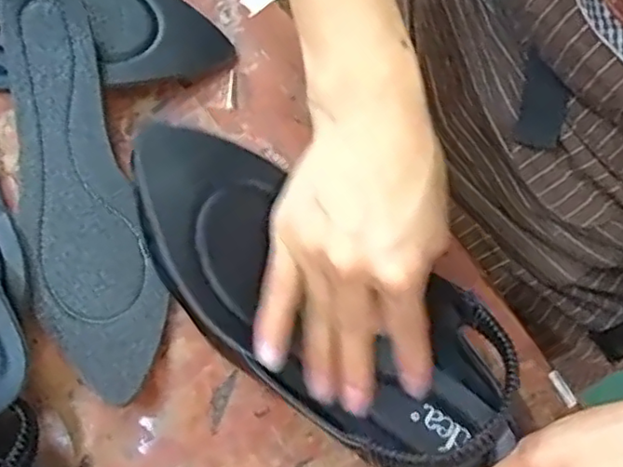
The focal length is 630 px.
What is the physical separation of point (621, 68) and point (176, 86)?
0.253m

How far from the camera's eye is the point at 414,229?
27.9cm

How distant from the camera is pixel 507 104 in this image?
1.223 feet

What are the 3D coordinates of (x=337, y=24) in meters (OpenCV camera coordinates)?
(0.012, -0.099, 0.294)

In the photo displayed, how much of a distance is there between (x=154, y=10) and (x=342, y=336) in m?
0.239

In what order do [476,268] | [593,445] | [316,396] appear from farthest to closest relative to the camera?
[476,268]
[316,396]
[593,445]

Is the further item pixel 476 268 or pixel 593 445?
pixel 476 268

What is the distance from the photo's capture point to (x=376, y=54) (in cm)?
28.9

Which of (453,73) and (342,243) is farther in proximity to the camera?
(453,73)

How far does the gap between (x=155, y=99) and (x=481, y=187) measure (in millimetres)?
219

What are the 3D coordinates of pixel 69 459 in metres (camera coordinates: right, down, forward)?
(-0.129, 0.120, 0.330)

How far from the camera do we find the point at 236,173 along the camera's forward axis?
32.0cm

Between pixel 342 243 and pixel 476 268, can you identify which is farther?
pixel 476 268

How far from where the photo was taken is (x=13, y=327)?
317 millimetres

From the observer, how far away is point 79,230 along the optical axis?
0.362m

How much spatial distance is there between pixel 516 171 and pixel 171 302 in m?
0.221

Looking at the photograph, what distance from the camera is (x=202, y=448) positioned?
0.333 metres

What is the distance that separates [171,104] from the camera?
39.7cm

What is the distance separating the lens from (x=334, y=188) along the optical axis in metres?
0.290

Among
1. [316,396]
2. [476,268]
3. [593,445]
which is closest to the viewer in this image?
[593,445]

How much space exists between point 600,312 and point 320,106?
0.242 m

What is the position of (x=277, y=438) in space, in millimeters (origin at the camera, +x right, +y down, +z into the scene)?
(-19, 110, 337)

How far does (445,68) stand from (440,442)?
23.2 centimetres
